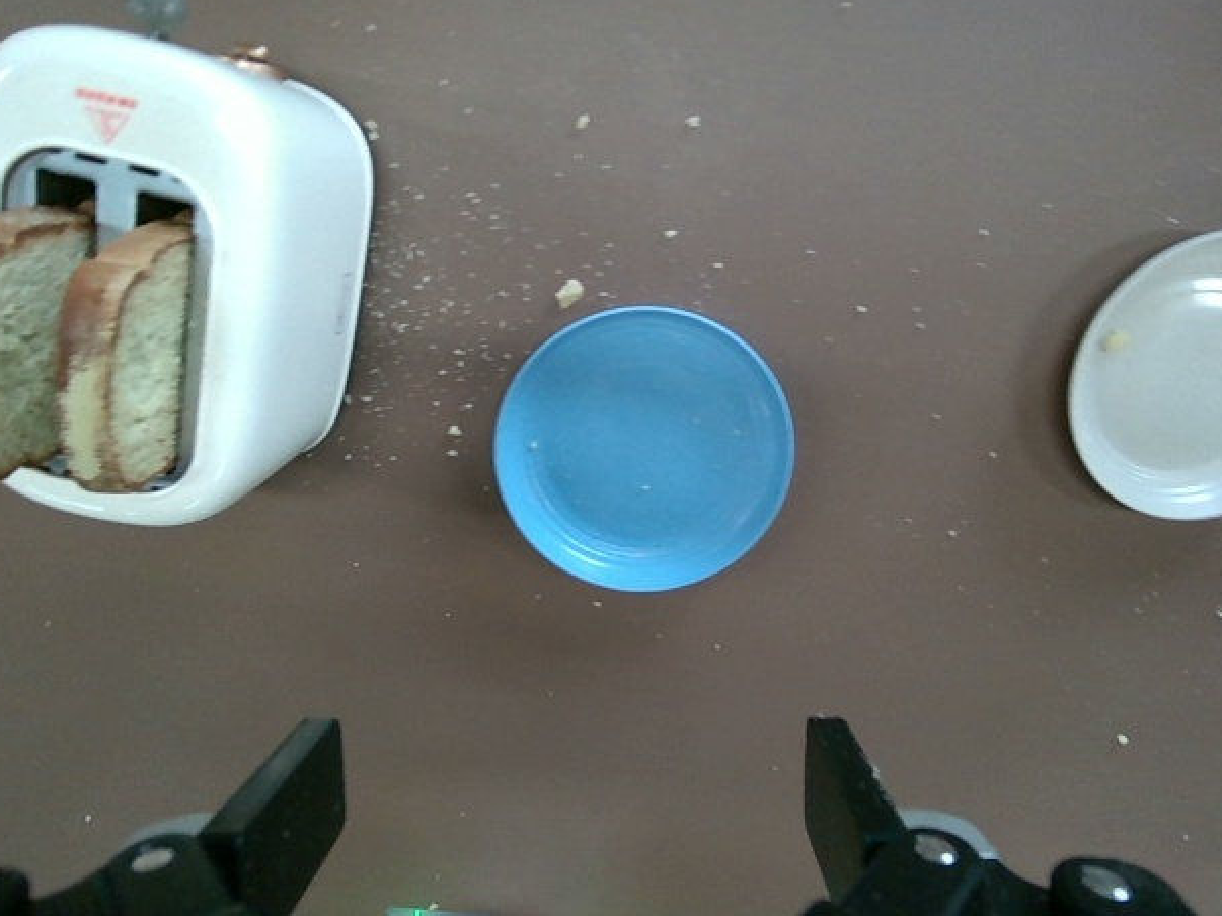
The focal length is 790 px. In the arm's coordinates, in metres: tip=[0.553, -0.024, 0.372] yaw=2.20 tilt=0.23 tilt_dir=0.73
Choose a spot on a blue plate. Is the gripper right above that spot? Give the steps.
Blue plate: at (645, 434)
Going straight down, the gripper lands at: (595, 357)
Error right in the image ≈ 0.032 m
Error up in the image ≈ -0.056 m
Image right, in the arm's axes = (cos(yaw), sin(yaw)) = (cos(2.20), sin(2.20)) = (-0.589, 0.808)
Image up, in the arm's axes = (-sin(yaw), cos(yaw)) = (-0.808, -0.589)
Move = error right × image right + error up × image up = 0.032 × (-0.589, 0.808) + (-0.056) × (-0.808, -0.589) = (0.026, 0.059) m
Target = tip + move = (0.553, -0.024) + (0.026, 0.059) = (0.579, 0.035) m
Length of the move = √(0.026² + 0.059²) = 0.064 m
Lined up (within 0.02 m)? 0.064 ≥ 0.02, so no
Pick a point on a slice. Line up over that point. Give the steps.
Slice: at (27, 248)
Going straight down, the gripper lands at: (595, 357)
Error right in the image ≈ -0.224 m
Error up in the image ≈ 0.090 m
Image right, in the arm's axes = (cos(yaw), sin(yaw)) = (cos(2.20), sin(2.20)) = (-0.589, 0.808)
Image up, in the arm's axes = (-sin(yaw), cos(yaw)) = (-0.808, -0.589)
Move = error right × image right + error up × image up = -0.224 × (-0.589, 0.808) + 0.090 × (-0.808, -0.589) = (0.059, -0.234) m
Target = tip + move = (0.553, -0.024) + (0.059, -0.234) = (0.612, -0.258) m
Length of the move = √(0.059² + (-0.234)²) = 0.241 m
Lined up before the move (within 0.02 m)? 0.241 ≥ 0.02, so no
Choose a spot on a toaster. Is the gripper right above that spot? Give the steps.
Toaster: at (140, 126)
Going straight down, the gripper lands at: (595, 357)
Error right in the image ≈ -0.186 m
Error up in the image ≈ 0.137 m
Image right, in the arm's axes = (cos(yaw), sin(yaw)) = (cos(2.20), sin(2.20)) = (-0.589, 0.808)
Image up, in the arm's axes = (-sin(yaw), cos(yaw)) = (-0.808, -0.589)
Move = error right × image right + error up × image up = -0.186 × (-0.589, 0.808) + 0.137 × (-0.808, -0.589) = (-0.001, -0.231) m
Target = tip + move = (0.553, -0.024) + (-0.001, -0.231) = (0.552, -0.255) m
Length of the move = √((-0.001)² + (-0.231)²) = 0.231 m
Lined up (within 0.02 m)? 0.231 ≥ 0.02, so no
